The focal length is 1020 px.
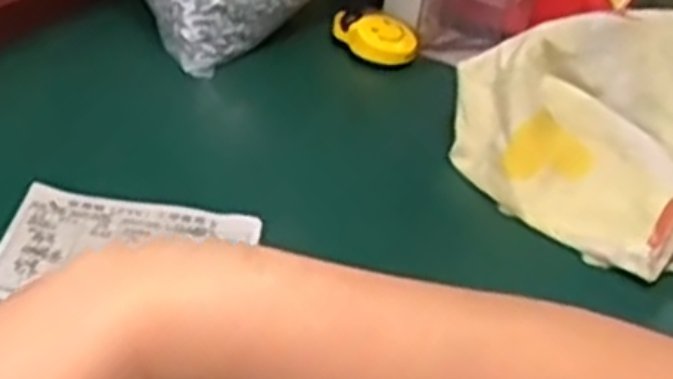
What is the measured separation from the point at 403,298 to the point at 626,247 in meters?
0.226

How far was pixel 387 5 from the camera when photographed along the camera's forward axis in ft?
2.242

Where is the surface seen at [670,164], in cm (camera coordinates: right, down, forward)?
(16.3, -1.2, 50.2)

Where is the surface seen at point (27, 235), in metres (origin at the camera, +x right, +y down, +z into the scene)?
(-0.137, 0.020, 0.448)

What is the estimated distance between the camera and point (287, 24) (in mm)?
650

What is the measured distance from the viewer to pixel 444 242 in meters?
0.609

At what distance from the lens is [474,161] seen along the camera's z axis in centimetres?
53.6

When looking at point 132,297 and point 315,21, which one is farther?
point 315,21

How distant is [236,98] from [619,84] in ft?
0.764

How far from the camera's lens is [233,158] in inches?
25.50

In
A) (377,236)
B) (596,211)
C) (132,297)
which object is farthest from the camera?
(377,236)

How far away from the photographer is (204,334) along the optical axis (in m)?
0.248

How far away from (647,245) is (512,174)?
0.075m

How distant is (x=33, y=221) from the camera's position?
1.499ft

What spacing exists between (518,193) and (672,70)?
112mm

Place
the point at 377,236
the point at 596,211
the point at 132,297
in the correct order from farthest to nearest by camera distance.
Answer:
the point at 377,236 → the point at 596,211 → the point at 132,297

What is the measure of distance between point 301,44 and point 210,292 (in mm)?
413

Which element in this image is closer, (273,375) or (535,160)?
(273,375)

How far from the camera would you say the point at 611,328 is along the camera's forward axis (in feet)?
1.010

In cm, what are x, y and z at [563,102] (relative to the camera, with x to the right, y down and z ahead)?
(12.0, -4.6, 54.3)

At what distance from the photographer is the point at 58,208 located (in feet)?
1.536

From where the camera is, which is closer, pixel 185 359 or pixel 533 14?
pixel 185 359

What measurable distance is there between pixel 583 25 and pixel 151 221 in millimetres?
258
